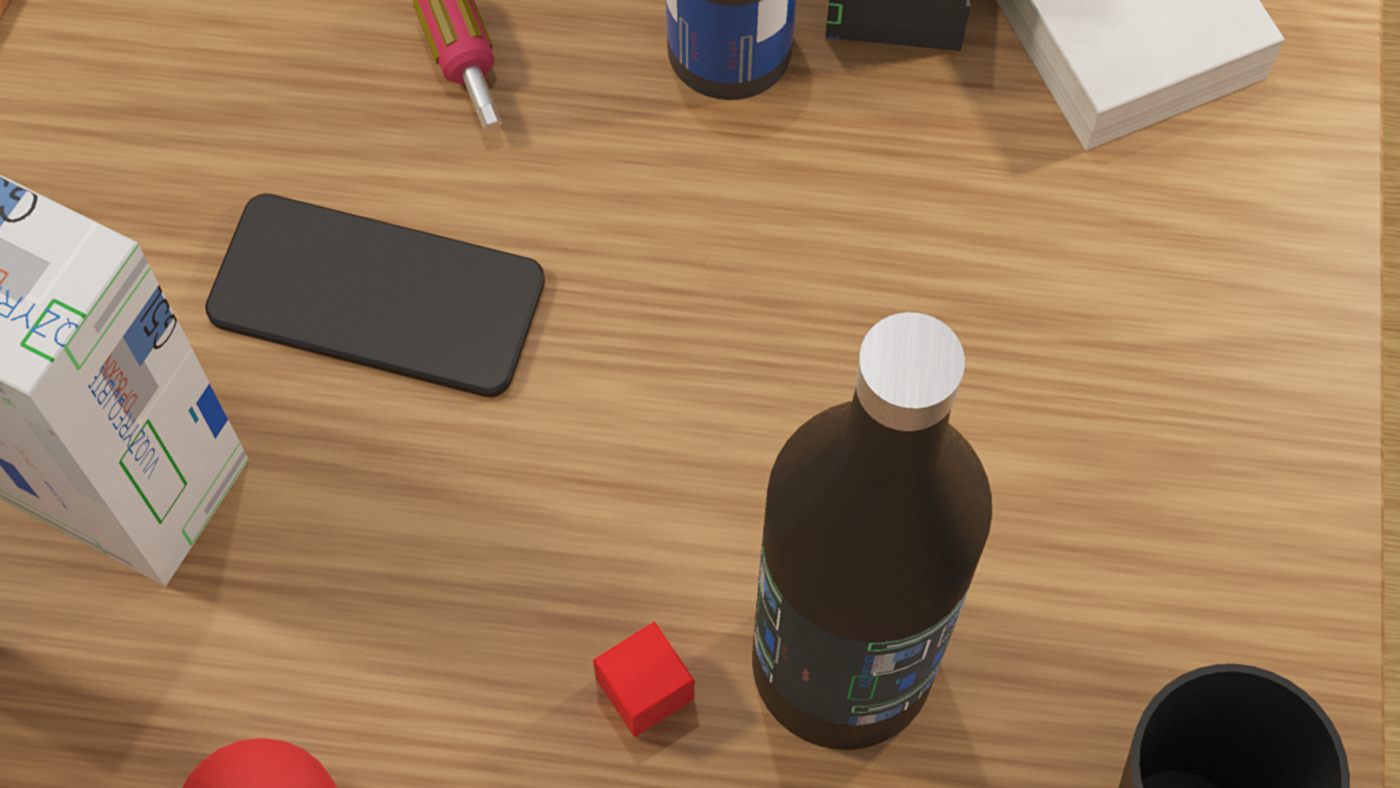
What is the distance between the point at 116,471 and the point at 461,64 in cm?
27.4

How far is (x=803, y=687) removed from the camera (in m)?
0.805

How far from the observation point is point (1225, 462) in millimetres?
920

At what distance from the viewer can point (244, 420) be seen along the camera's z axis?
0.926 metres

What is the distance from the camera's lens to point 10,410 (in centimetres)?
74.5

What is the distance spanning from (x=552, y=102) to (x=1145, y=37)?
0.274 metres

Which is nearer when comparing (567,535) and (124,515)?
(124,515)

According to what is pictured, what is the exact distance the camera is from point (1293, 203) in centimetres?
97.1

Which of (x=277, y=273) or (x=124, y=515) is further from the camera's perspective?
(x=277, y=273)

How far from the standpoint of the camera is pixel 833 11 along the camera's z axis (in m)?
0.984

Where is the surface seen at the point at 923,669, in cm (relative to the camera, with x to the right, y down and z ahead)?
(8.3, 10.2, 78.9)

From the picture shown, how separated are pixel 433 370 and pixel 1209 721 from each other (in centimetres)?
35.8

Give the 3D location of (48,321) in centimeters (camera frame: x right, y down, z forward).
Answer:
(-22.1, -2.5, 72.1)

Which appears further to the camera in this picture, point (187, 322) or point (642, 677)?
point (187, 322)

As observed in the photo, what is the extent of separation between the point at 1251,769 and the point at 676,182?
0.363 metres

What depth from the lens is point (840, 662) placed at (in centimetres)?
75.8

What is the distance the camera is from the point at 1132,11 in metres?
0.971
